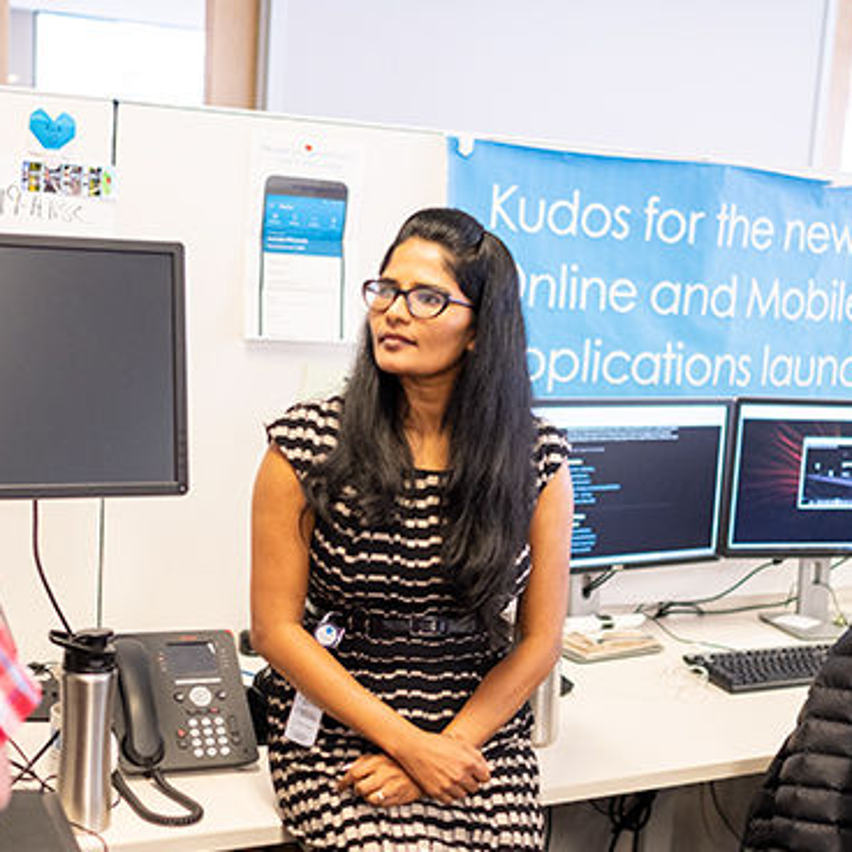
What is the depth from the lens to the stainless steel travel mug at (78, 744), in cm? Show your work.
Edge pixels: (82, 632), (89, 832)
Actual span across the line of sight ≈ 22.6 cm
Span in pixels = √((89 - 82)² + (832 - 632)²) = 200 px
Focal length ≈ 1350 px
Depth = focal length × actual span / span in pixels = 1350 × 22.6 / 200 = 152.6 cm
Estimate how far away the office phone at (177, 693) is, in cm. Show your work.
Edge pixels: (114, 716), (252, 716)
Actual span across the line of sight ≈ 18.0 cm
Span in pixels = 252 - 114 = 138 px
Depth = focal length × actual span / span in pixels = 1350 × 18.0 / 138 = 176.1 cm
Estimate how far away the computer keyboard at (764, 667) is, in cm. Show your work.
Edge pixels: (684, 661), (827, 651)
Actual span across the line of sight ≈ 24.0 cm
Span in pixels = √((827 - 684)² + (661 - 651)²) = 143 px
Depth = focal length × actual span / span in pixels = 1350 × 24.0 / 143 = 226.6 cm
